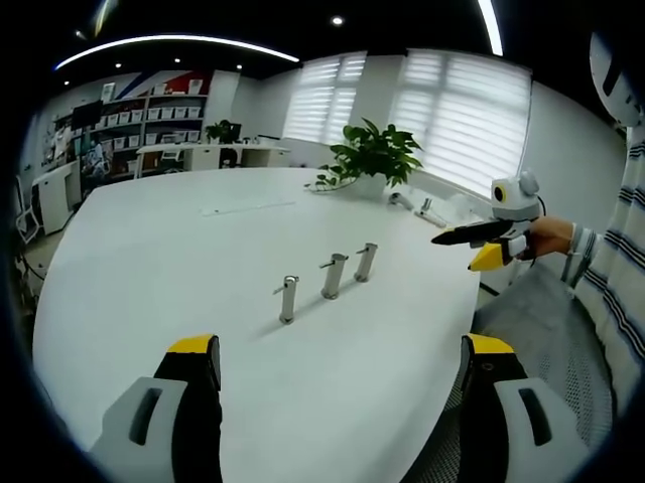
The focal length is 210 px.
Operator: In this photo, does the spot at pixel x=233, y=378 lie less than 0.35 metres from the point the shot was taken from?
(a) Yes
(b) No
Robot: a
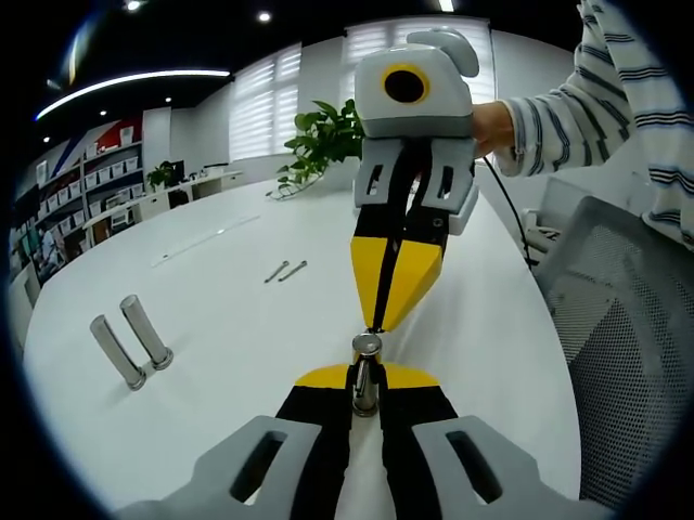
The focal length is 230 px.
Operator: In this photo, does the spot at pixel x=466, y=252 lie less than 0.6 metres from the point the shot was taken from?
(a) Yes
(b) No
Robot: a
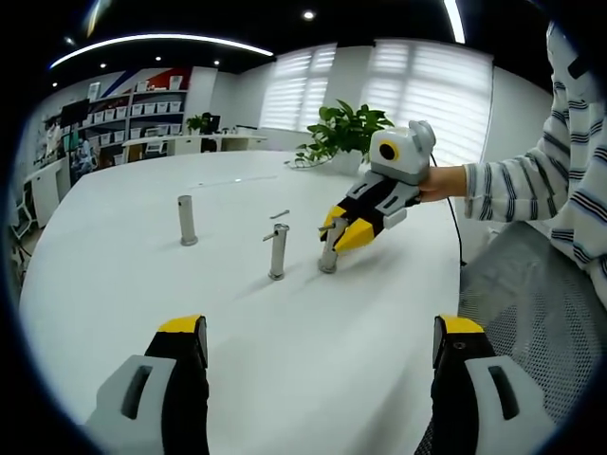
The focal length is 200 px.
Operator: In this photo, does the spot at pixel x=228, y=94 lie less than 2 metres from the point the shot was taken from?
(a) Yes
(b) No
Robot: b
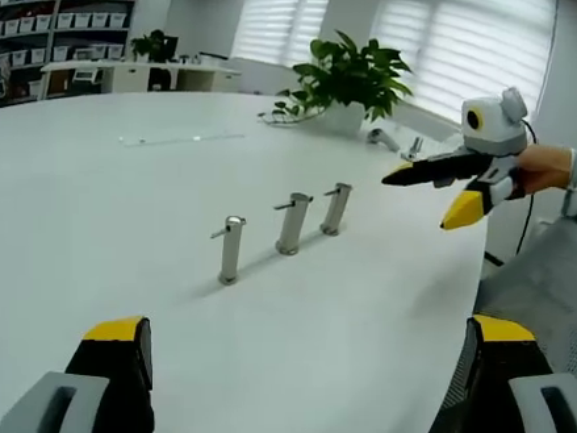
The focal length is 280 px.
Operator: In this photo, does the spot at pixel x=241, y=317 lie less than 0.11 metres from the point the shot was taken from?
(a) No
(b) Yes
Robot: a
